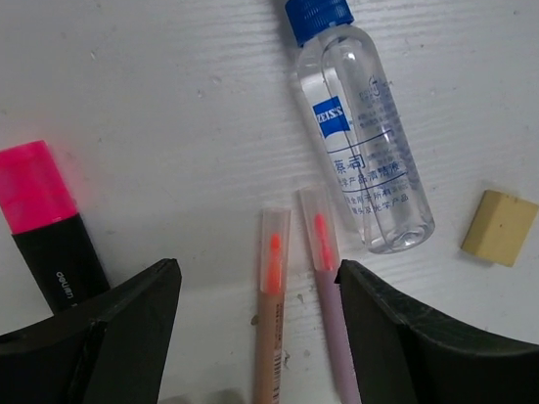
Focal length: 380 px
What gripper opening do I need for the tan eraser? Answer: 1.0 inches
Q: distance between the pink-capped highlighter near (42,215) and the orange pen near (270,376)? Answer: 4.9 inches
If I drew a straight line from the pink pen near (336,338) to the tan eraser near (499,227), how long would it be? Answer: 3.7 inches
